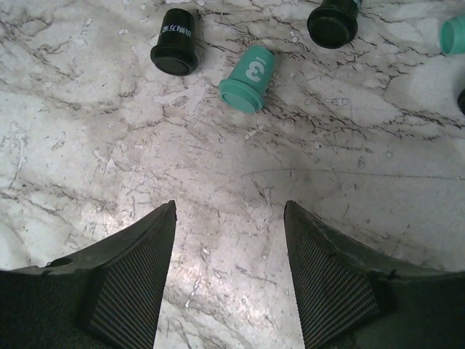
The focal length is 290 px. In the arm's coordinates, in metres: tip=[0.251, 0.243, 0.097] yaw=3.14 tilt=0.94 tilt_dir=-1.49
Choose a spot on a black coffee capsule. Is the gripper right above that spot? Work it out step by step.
Black coffee capsule: at (331, 23)
Spot straight below the gripper: (240, 203)
Offset right in the image: about 0.069 m
Offset up in the image: about 0.126 m
Image right, in the arm's axes = (cos(yaw), sin(yaw)) = (cos(3.14), sin(3.14)) = (-1.000, 0.002)
Image up, in the arm's axes = (-sin(yaw), cos(yaw)) = (-0.002, -1.000)
Move = offset right * image right + offset up * image up = 0.069 * (-1.000, 0.002) + 0.126 * (-0.002, -1.000) = (-0.069, -0.126) m
New position = tip + move = (0.251, 0.243) + (-0.069, -0.126) = (0.182, 0.117) m
Length of the move = sqrt((-0.069)^2 + (-0.126)^2) = 0.144 m
Lined up (within 0.02 m)? 0.144 >= 0.02, so no
